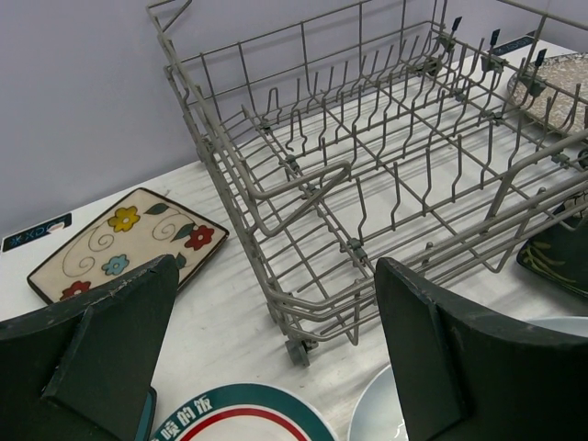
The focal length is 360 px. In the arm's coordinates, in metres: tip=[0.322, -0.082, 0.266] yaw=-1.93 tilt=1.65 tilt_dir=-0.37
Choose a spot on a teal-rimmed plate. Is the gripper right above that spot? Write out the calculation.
Teal-rimmed plate: at (243, 413)
Going straight down, the gripper lands at: (319, 425)
Offset right in the picture ≈ -0.072 m
Offset up in the picture ≈ 0.015 m
Picture right, in the arm's axes = (cos(yaw), sin(yaw)) = (cos(-1.93), sin(-1.93)) = (-0.352, -0.936)
Picture up, in the arm's axes = (-sin(yaw), cos(yaw)) = (0.936, -0.352)
Move = offset right × picture right + offset up × picture up = -0.072 × (-0.352, -0.936) + 0.015 × (0.936, -0.352) = (0.039, 0.062) m
Target = tip + move = (0.322, -0.082) + (0.039, 0.062) = (0.361, -0.020) m
Length of the move = √(0.039² + 0.062²) = 0.073 m
Lined up (within 0.02 m)? 0.073 ≥ 0.02, so no
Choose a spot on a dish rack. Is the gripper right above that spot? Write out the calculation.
Dish rack: at (386, 175)
Going straight down, the gripper lands at: (319, 425)
Offset right in the picture ≈ 0.117 m
Offset up in the picture ≈ 0.334 m
Picture right, in the arm's axes = (cos(yaw), sin(yaw)) = (cos(-1.93), sin(-1.93)) = (-0.352, -0.936)
Picture up, in the arm's axes = (-sin(yaw), cos(yaw)) = (0.936, -0.352)
Move = offset right × picture right + offset up × picture up = 0.117 × (-0.352, -0.936) + 0.334 × (0.936, -0.352) = (0.271, -0.227) m
Target = tip + move = (0.322, -0.082) + (0.271, -0.227) = (0.593, -0.309) m
Length of the move = √(0.271² + (-0.227)²) = 0.354 m
Lined up (within 0.02 m)? 0.354 ≥ 0.02, so no
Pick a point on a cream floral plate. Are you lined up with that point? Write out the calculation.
Cream floral plate: at (129, 241)
Going straight down, the gripper lands at: (319, 425)
Offset right in the picture ≈ -0.263 m
Offset up in the picture ≈ 0.251 m
Picture right, in the arm's axes = (cos(yaw), sin(yaw)) = (cos(-1.93), sin(-1.93)) = (-0.352, -0.936)
Picture up, in the arm's axes = (-sin(yaw), cos(yaw)) = (0.936, -0.352)
Move = offset right × picture right + offset up × picture up = -0.263 × (-0.352, -0.936) + 0.251 × (0.936, -0.352) = (0.328, 0.158) m
Target = tip + move = (0.322, -0.082) + (0.328, 0.158) = (0.650, 0.076) m
Length of the move = √(0.328² + 0.158²) = 0.364 m
Lined up (within 0.02 m)? 0.364 ≥ 0.02, so no
